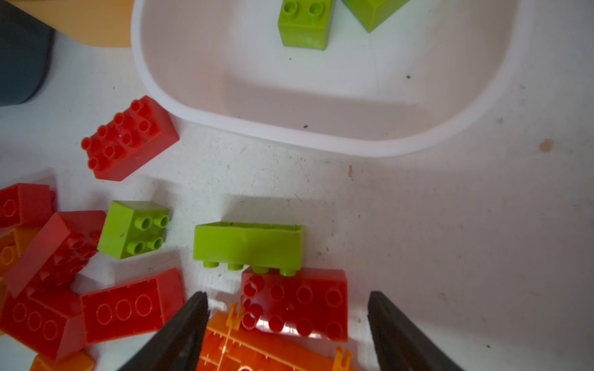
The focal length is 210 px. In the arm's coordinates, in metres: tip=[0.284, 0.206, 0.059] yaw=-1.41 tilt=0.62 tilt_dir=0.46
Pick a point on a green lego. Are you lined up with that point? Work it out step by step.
Green lego: pixel (264, 246)
Spot straight below the gripper: (293, 281)
Error right in the image ≈ -0.014 m
Error up in the image ≈ 0.020 m
Image right, in the arm's axes = (cos(yaw), sin(yaw)) = (cos(-1.41), sin(-1.41)) = (0.160, -0.987)
Image up, in the arm's axes = (-sin(yaw), cos(yaw)) = (0.987, 0.160)
Move = error right * image right + error up * image up = -0.014 * (0.160, -0.987) + 0.020 * (0.987, 0.160) = (0.018, 0.017) m
New position = tip + move = (0.284, 0.206) + (0.018, 0.017) = (0.302, 0.223) m
Distance to move = sqrt(0.018^2 + 0.017^2) = 0.025 m
Lined up (within 0.02 m)? 0.025 >= 0.02, so no
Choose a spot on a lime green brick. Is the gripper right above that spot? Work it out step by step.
Lime green brick: pixel (306, 16)
Spot straight below the gripper: (293, 281)
Error right in the image ≈ 0.012 m
Error up in the image ≈ 0.151 m
Image right, in the arm's axes = (cos(yaw), sin(yaw)) = (cos(-1.41), sin(-1.41)) = (0.160, -0.987)
Image up, in the arm's axes = (-sin(yaw), cos(yaw)) = (0.987, 0.160)
Move = error right * image right + error up * image up = 0.012 * (0.160, -0.987) + 0.151 * (0.987, 0.160) = (0.151, 0.012) m
New position = tip + move = (0.284, 0.206) + (0.151, 0.012) = (0.435, 0.218) m
Distance to move = sqrt(0.151^2 + 0.012^2) = 0.151 m
Lined up (within 0.02 m)? 0.151 >= 0.02, so no
